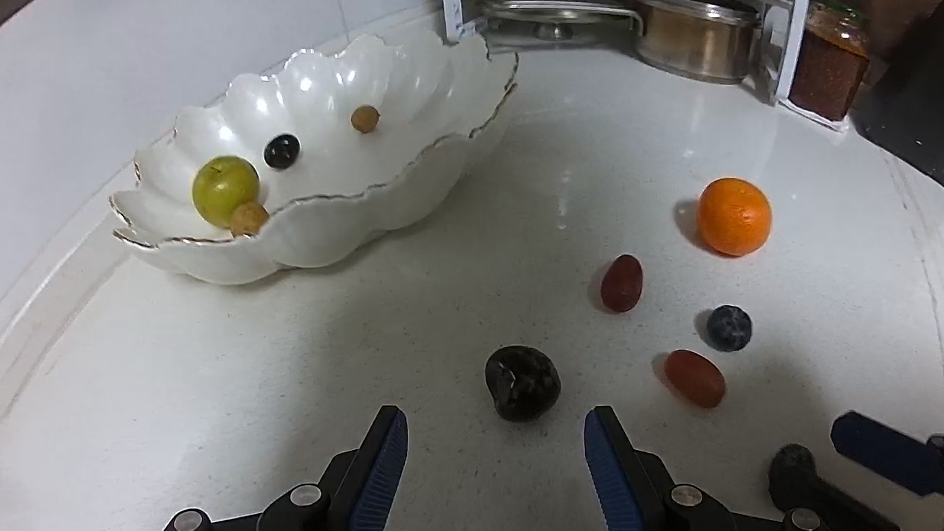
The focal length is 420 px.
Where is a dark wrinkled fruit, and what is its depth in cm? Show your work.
Location: (523, 383)
Opposite edges: (510, 346), (536, 418)
Size in the image = sqrt((536 - 510)^2 + (418 - 346)^2) = 77 px
True size ≈ 2.9 cm
Distance = focal length * true size / size in the image = 420 * 2.9 / 77 = 15.8 cm
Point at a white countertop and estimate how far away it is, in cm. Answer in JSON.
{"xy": [226, 390], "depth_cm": 17.6}
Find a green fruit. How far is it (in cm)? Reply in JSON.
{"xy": [224, 188], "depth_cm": 21.6}
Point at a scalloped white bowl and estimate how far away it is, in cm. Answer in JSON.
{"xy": [391, 212], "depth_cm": 18.7}
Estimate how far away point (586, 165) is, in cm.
27.2
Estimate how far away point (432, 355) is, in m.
0.185
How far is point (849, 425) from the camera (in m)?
0.117
